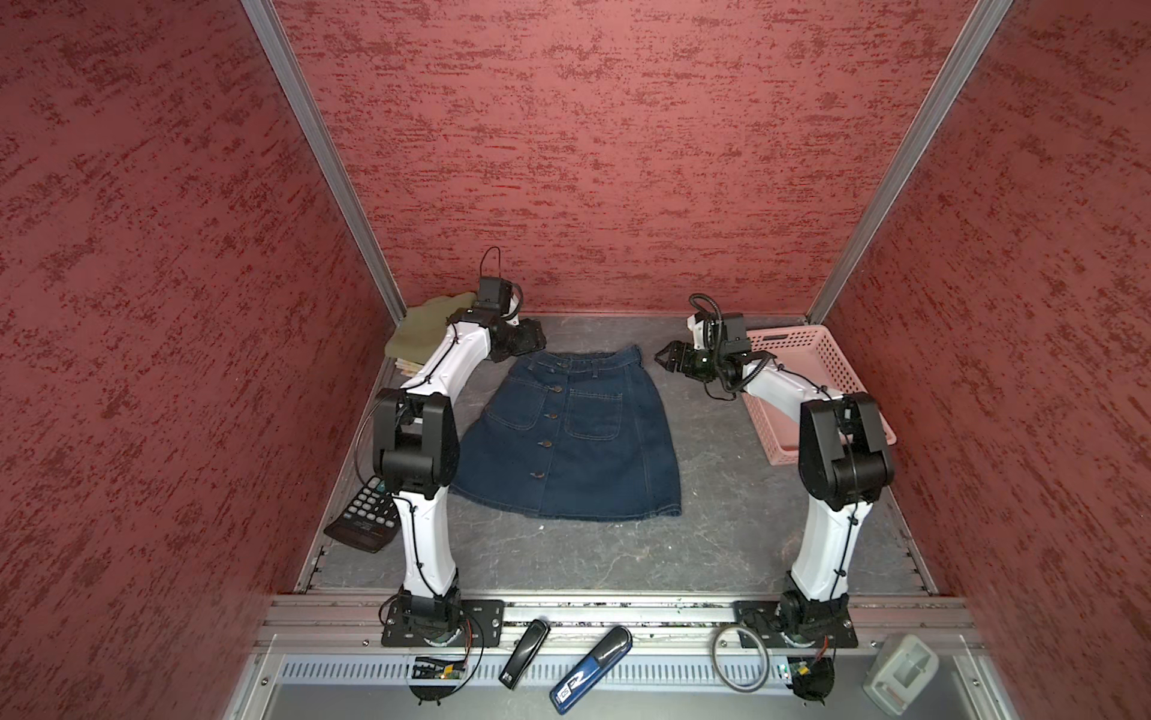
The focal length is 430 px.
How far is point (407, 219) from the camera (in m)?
1.044
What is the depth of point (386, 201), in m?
1.002
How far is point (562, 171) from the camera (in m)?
0.938
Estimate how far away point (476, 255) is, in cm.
111.6
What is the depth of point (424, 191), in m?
0.981
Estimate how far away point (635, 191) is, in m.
0.974
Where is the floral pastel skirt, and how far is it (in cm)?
(401, 363), 109.4 cm
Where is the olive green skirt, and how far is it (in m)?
(419, 328), 1.151 m
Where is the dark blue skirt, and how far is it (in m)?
(581, 434), 0.986 m
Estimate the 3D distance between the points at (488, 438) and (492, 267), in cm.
46.2
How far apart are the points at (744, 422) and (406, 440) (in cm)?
77.3
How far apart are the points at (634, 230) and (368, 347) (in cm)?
73.0
